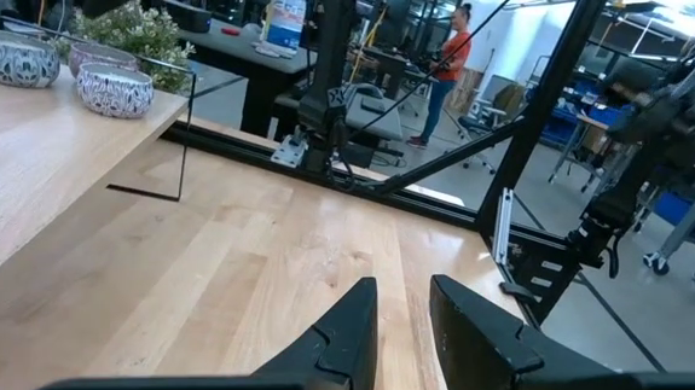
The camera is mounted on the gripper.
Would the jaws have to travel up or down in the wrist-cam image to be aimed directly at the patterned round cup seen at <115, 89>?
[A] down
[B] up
B
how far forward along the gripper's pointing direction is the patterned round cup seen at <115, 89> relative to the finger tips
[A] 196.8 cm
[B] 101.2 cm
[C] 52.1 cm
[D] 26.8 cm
D
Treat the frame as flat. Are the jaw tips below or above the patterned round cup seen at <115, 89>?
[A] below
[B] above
A
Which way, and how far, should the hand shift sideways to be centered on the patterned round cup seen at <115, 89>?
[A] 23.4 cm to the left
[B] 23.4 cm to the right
A
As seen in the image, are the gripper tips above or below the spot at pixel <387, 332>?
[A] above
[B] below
A
